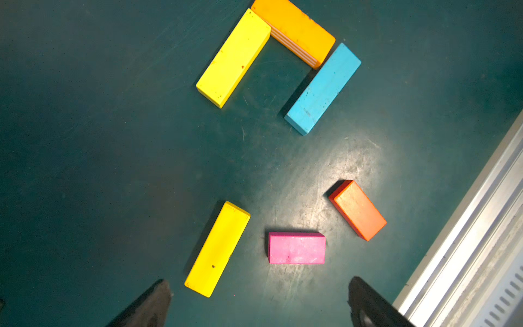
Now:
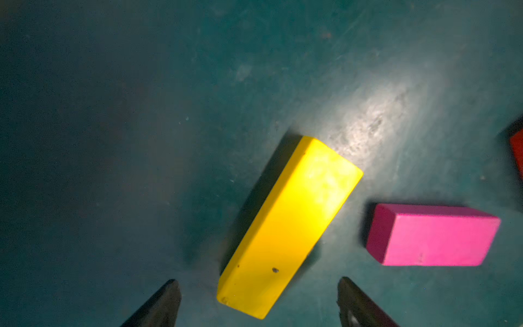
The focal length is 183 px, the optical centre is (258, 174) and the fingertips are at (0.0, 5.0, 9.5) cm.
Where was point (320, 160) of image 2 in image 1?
[229, 210]
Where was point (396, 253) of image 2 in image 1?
[273, 255]
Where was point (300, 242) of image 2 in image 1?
[225, 251]
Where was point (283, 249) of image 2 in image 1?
[216, 255]
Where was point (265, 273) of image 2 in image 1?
[208, 268]
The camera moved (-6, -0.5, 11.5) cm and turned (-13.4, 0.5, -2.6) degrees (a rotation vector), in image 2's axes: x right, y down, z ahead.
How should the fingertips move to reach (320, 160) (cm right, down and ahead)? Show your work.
In image 1: (229, 210)
Lens distortion: small
With the camera's turn undone = (229, 210) rotated by (13.4, -0.5, 2.6) degrees = (227, 165)
Disparity in x = 227 - 320 = -93 px
Pixels from centre = 227 - 258 = -31 px
Depth = (focal length * move right - pixels from centre * move ahead) / disparity = (183 * (-6) - (-31) * 11.5) / (-93) = (-1098 - (-356.5)) / (-93) = -741.5 / (-93) = 8.0 cm
Right of the camera = (x - centre x) * depth / focal length = (320 - 258) * 8.0 / 183 = 2.7 cm
Down from the camera = (y - centre y) * depth / focal length = (160 - 174) * 8.0 / 183 = -0.6 cm
From the fingertips = (right, down, depth) - fingertips = (2.7, -0.6, 8.0) - (0.0, 5.0, 9.5) = (2.7, -5.6, -1.5) cm
Between the fingers? no
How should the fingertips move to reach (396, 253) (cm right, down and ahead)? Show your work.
In image 1: (273, 255)
Lens distortion: small
With the camera's turn undone = (273, 255) rotated by (13.4, -0.5, 2.6) degrees = (268, 208)
Disparity in x = 268 - 396 = -128 px
Pixels from centre = 268 - 258 = 10 px
Depth = (focal length * move right - pixels from centre * move ahead) / disparity = (183 * (-6) - 10 * 11.5) / (-128) = (-1098 - 115) / (-128) = -1213 / (-128) = 9.5 cm
Right of the camera ~ 7.2 cm
Down from the camera ~ 3.9 cm
From the fingertips = (right, down, depth) - fingertips = (7.2, 3.9, 9.5) - (0.0, 5.0, 9.5) = (7.2, -1.1, 0.0) cm
Between the fingers? no
